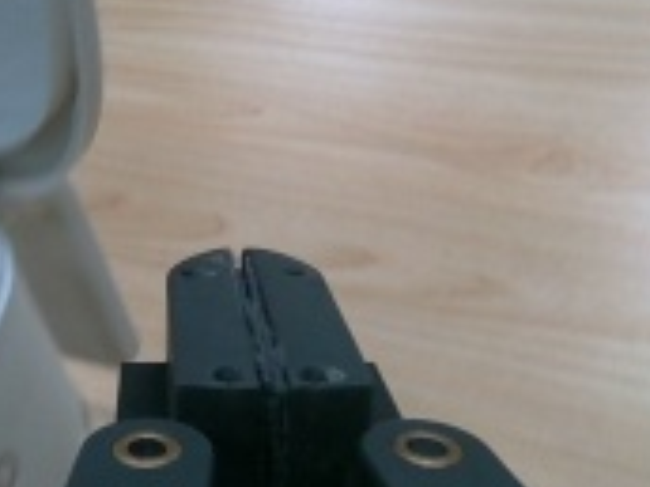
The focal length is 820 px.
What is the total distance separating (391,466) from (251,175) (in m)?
0.22

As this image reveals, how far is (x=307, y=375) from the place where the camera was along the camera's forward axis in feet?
0.27

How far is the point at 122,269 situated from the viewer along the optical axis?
25.3cm

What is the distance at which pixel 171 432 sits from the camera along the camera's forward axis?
0.07 m

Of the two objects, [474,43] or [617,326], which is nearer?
[617,326]

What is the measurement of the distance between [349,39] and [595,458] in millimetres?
205

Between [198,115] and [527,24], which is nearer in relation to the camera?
[198,115]

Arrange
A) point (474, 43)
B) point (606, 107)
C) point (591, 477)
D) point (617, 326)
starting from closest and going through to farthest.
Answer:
point (591, 477)
point (617, 326)
point (606, 107)
point (474, 43)

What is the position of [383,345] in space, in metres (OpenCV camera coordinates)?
(0.015, 0.027, 0.225)

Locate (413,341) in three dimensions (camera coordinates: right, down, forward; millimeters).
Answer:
(22, 26, 226)

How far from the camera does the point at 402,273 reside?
24.5cm

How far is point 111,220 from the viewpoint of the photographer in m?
0.27

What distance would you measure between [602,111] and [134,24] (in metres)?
0.20

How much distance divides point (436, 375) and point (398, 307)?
0.084 feet

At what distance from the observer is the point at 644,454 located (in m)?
0.20

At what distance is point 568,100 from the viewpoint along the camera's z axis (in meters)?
0.30

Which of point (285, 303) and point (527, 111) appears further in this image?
point (527, 111)

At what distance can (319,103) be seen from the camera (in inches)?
12.33

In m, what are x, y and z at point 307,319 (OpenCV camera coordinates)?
(-0.002, 0.009, 0.094)

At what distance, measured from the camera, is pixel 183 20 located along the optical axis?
0.37 metres

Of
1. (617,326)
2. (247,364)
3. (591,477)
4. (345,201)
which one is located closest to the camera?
(247,364)

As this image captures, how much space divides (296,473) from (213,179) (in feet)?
0.70
